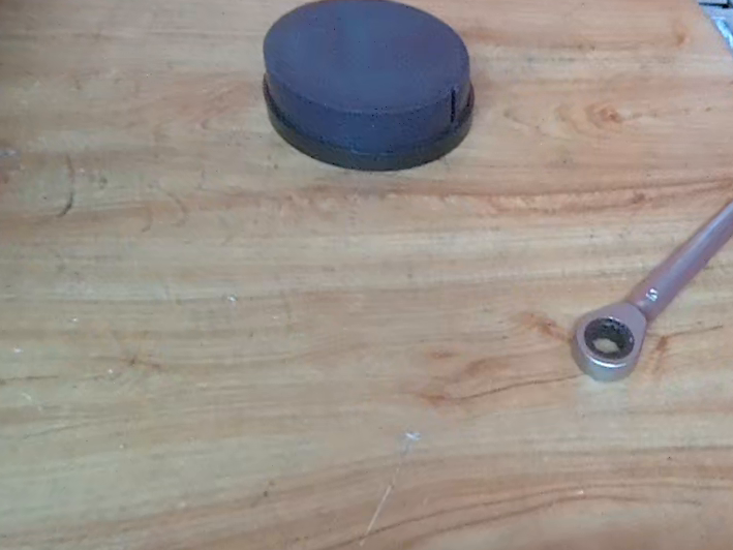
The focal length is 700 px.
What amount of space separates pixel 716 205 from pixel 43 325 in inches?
9.42

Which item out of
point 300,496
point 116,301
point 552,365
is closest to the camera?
point 300,496

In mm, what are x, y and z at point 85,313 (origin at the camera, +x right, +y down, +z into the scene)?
(-77, 12, 238)

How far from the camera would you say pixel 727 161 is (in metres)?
0.288

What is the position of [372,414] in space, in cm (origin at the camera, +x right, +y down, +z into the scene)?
(0.4, 3.8, 20.8)

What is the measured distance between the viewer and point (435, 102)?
278 millimetres

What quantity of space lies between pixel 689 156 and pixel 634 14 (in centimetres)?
11.5

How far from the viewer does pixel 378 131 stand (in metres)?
0.276

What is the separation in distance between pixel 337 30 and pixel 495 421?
171 millimetres

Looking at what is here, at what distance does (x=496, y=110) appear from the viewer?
0.311 m

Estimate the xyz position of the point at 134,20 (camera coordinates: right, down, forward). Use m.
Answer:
(-0.090, -0.100, 0.350)

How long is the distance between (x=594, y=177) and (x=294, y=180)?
11.8 centimetres

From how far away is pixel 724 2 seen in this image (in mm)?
440

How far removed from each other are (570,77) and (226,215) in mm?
172

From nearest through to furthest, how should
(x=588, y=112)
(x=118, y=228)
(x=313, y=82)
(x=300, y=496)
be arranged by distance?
(x=300, y=496) → (x=118, y=228) → (x=313, y=82) → (x=588, y=112)

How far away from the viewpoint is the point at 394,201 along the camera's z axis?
272 millimetres

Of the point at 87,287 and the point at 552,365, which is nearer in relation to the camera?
the point at 552,365

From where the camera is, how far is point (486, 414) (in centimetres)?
20.7

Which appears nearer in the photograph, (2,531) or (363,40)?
(2,531)

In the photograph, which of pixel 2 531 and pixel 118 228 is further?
pixel 118 228

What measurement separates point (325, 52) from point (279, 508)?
6.75 inches

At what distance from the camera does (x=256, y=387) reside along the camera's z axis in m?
0.217

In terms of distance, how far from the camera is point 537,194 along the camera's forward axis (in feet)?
0.900
